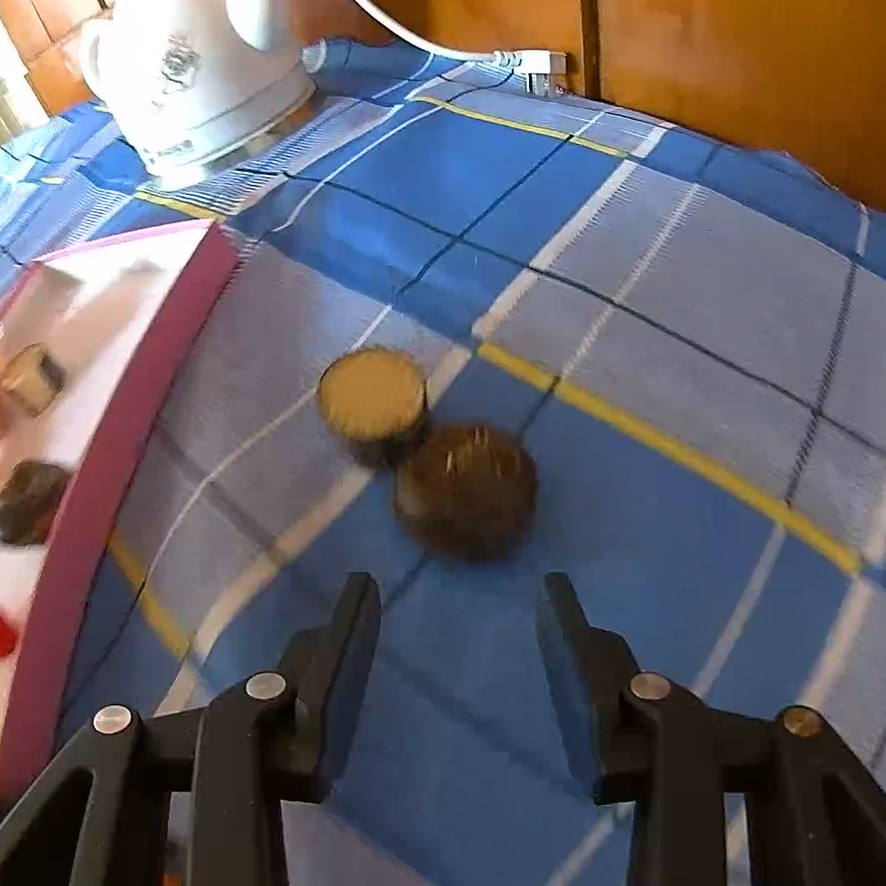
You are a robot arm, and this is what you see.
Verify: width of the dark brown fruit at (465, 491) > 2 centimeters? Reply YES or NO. YES.
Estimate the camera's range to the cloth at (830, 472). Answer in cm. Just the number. 15.4
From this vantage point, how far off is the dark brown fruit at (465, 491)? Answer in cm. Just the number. 15.2
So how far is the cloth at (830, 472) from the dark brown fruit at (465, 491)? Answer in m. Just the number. 0.132
